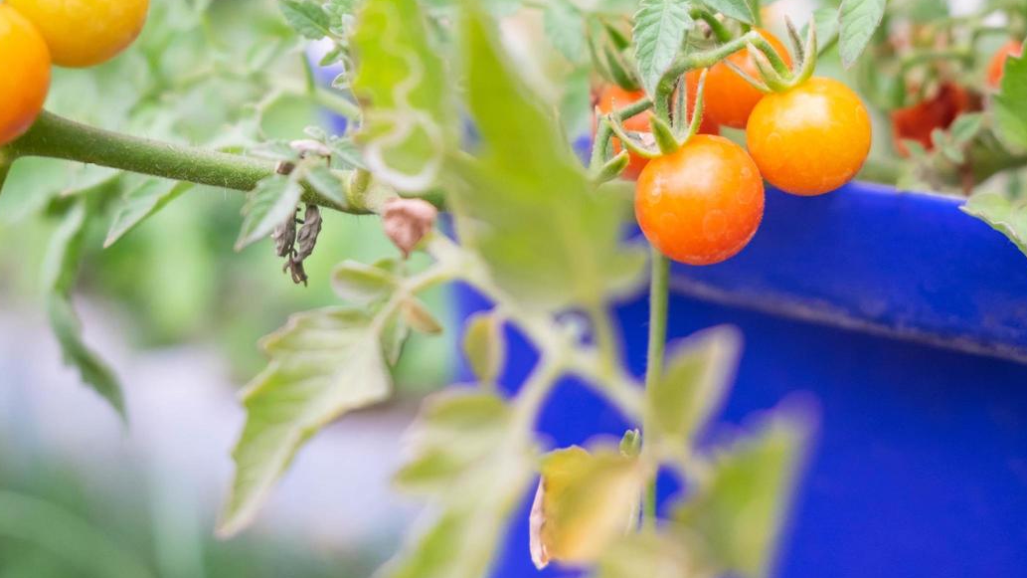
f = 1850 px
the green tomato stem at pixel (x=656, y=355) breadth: 0.3 cm
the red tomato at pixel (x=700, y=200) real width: 2.2 cm
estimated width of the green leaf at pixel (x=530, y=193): 1.8 cm
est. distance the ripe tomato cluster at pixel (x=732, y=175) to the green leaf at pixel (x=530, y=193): 7.9 cm
